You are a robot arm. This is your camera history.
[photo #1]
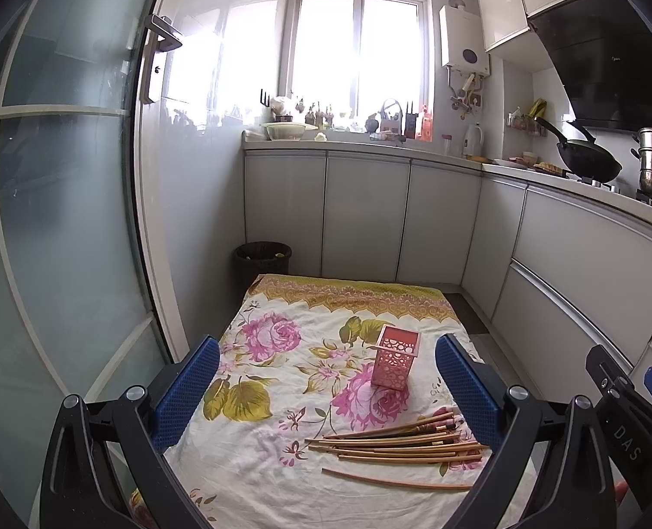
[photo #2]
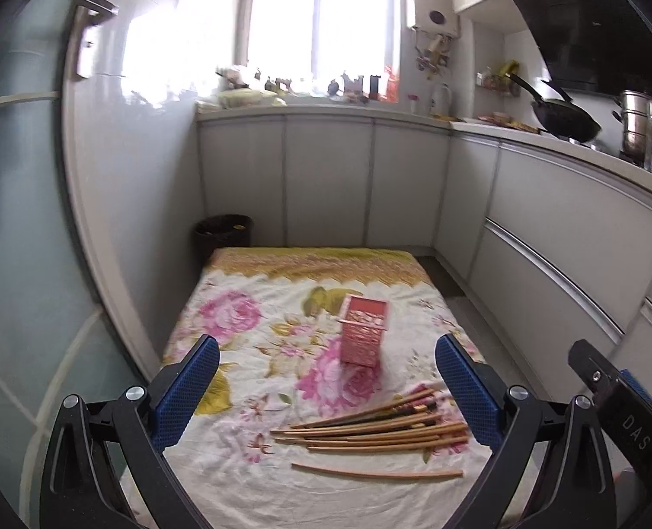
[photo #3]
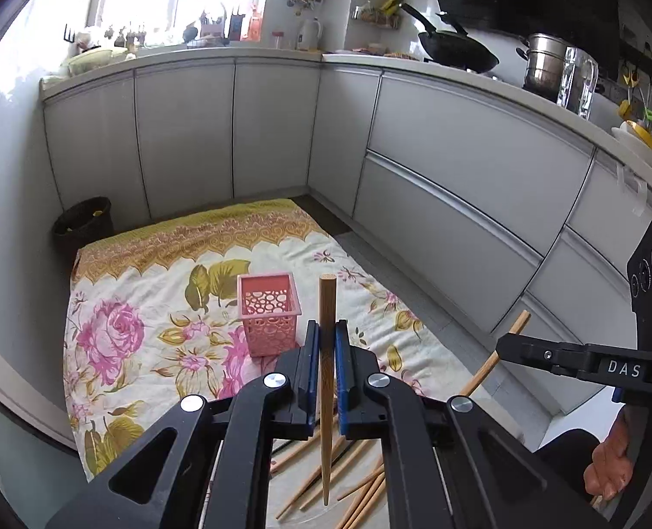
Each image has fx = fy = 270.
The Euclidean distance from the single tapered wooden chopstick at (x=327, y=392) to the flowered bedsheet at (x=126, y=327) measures 409 millimeters.
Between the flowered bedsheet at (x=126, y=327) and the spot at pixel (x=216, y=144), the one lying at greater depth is the spot at pixel (x=216, y=144).
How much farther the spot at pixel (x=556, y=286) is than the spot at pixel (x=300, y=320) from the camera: 66 millimeters.
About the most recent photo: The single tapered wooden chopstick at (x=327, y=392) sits 127 millimeters from the camera.
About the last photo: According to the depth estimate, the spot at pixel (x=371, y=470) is 255 millimeters from the camera.
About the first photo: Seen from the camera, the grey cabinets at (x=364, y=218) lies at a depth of 1285 millimeters.
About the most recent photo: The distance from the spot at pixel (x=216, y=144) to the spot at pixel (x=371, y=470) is 1156 millimeters.
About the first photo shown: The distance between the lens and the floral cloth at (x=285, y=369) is 511 millimeters.
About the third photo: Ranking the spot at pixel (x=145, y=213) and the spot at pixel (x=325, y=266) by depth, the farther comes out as the spot at pixel (x=145, y=213).
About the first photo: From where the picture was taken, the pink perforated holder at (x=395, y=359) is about 445 millimeters away.
